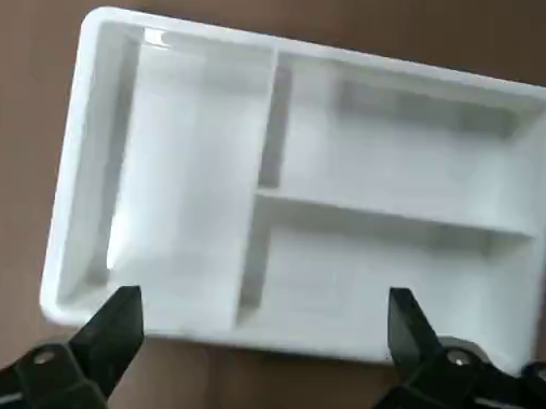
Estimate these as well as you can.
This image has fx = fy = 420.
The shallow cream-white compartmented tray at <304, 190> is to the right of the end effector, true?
Yes

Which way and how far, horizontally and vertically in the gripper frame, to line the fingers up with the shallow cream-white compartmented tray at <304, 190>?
1.5 cm to the right and 2.4 cm up

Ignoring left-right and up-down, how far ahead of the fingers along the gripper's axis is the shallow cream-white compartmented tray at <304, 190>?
Approximately 7.5 cm

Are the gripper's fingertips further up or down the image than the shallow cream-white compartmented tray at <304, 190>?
Down

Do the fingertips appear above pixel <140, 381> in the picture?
Yes

